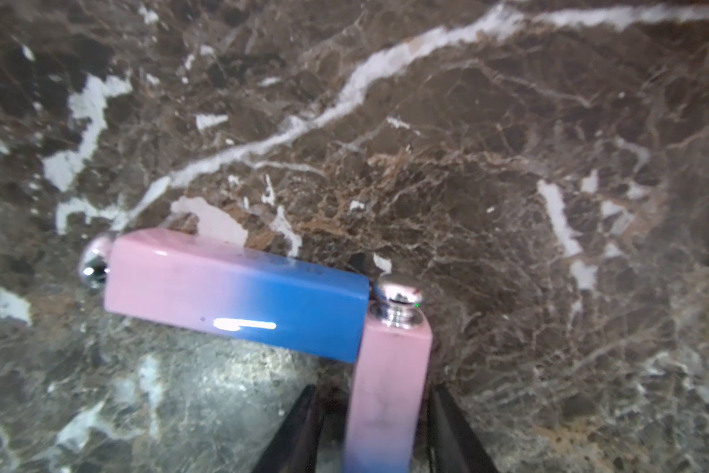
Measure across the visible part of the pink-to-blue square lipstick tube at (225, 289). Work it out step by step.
Physical size ≈ 7.0 cm
Endpoints: (107, 264), (364, 319)
Apparent size = √((364 - 107)² + (319 - 264)²) = 263 px
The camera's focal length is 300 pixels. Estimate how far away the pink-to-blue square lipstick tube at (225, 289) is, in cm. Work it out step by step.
Depth = focal length × physical size / apparent size = 300 × 7.0 / 263 = 8.0 cm
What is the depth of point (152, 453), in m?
0.102
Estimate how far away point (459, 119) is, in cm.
9.8
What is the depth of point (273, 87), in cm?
9.6
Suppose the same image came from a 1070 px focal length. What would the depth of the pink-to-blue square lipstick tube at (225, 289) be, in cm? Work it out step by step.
Depth = focal length × physical size / apparent size = 1070 × 7.0 / 263 = 28.5 cm
